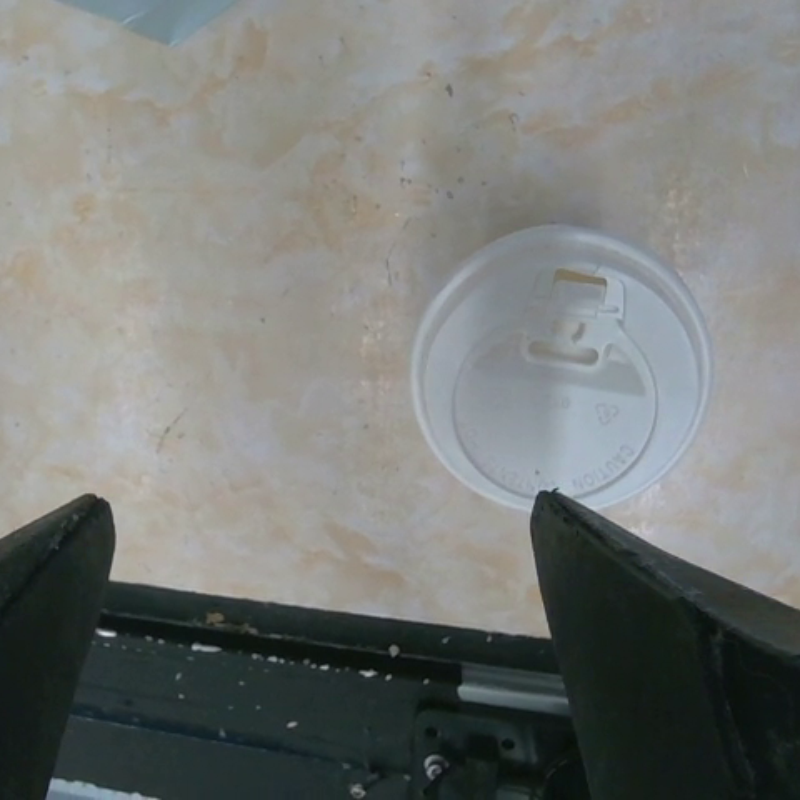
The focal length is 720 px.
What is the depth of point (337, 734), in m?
0.409
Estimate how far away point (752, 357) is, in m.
0.307
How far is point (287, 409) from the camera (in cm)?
36.1
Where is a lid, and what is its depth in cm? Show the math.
Position in the image: (562, 350)
Edges: (412, 367), (710, 367)
Size in the image = 710 - 412 = 298 px
True size ≈ 8.5 cm
Distance = focal length · true size / size in the image = 720 · 8.5 / 298 = 20.5 cm
